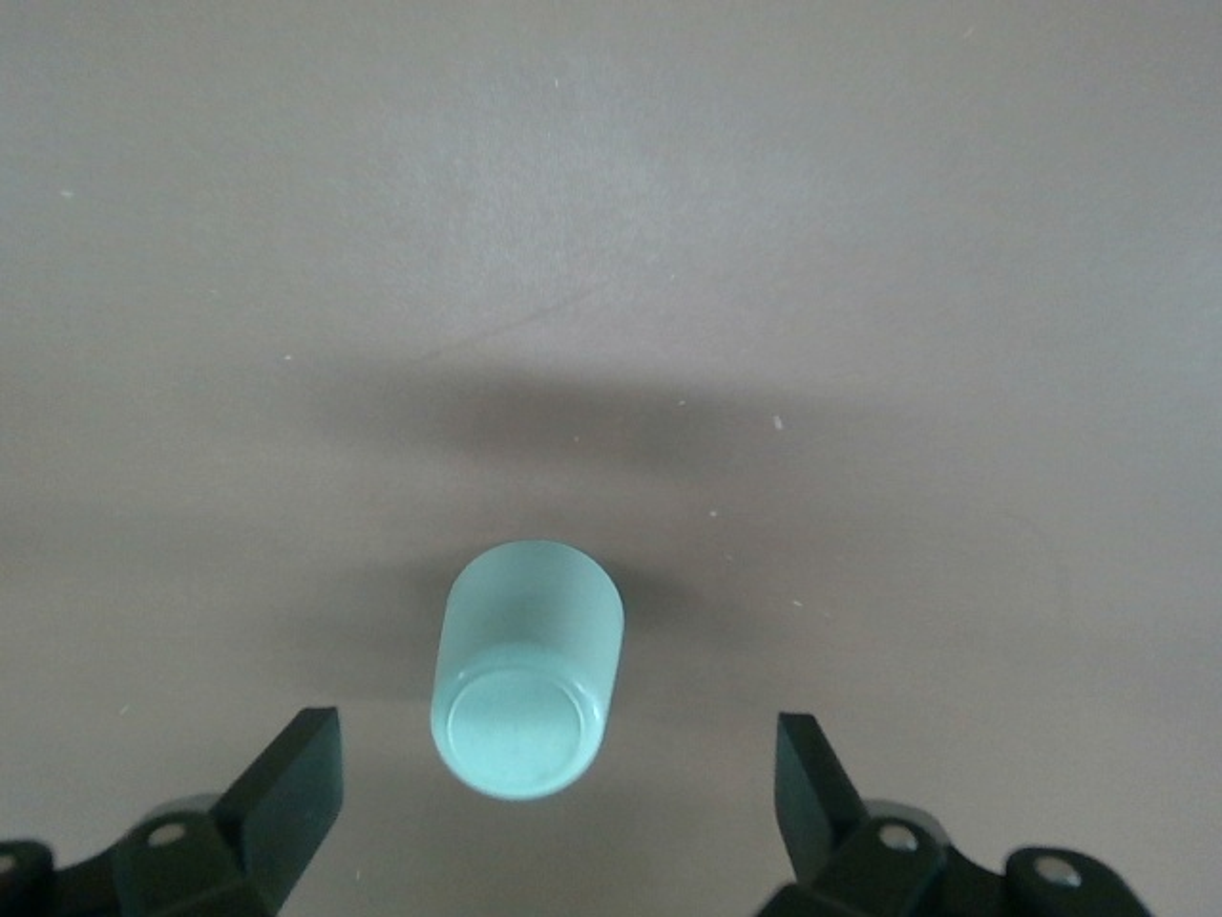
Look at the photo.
Query: Please report the distance between the lens and the light blue tapered plastic cup. [centimeters] Tell me briefly.
Result: From the lens, the light blue tapered plastic cup is about 24.6 centimetres away.
Query: Would the light blue tapered plastic cup make it through a 10 centimetres-wide passage? True or false?
Result: true
